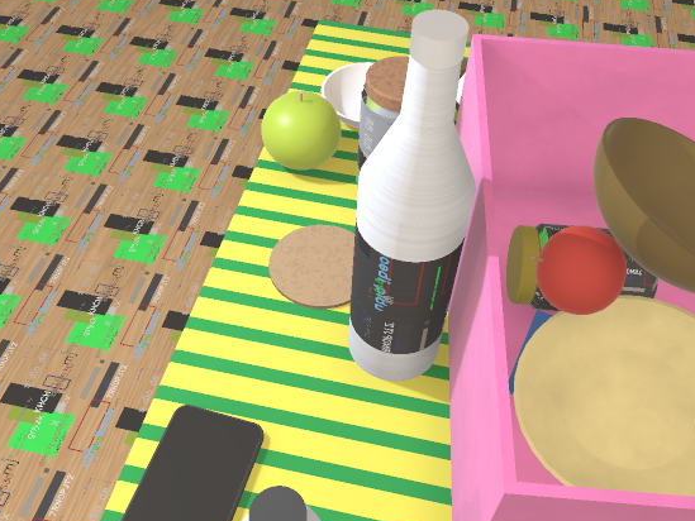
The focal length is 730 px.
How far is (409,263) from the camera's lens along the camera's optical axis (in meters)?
0.477

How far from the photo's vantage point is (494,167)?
28.31 inches

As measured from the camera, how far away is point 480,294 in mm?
473

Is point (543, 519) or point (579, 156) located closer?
point (543, 519)

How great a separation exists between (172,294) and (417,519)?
1340 millimetres

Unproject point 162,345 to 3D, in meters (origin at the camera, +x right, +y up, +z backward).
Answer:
(-0.421, -0.194, -1.675)

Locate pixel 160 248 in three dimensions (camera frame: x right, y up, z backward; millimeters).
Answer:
(-476, 31, -1861)

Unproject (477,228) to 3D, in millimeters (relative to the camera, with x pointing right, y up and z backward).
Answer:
(90, 22, -505)

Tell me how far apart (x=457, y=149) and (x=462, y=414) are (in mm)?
188

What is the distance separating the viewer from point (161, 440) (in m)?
0.543

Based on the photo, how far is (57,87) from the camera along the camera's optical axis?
226.4 cm

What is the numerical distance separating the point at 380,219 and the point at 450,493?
0.216 metres

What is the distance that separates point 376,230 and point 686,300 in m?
0.342

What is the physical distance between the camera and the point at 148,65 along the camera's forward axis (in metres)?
2.356

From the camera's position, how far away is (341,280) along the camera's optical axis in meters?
0.651

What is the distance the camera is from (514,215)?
71.1cm

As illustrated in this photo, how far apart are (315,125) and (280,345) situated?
218mm

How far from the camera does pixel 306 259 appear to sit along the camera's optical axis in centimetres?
66.4

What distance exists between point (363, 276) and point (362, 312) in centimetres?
4.1
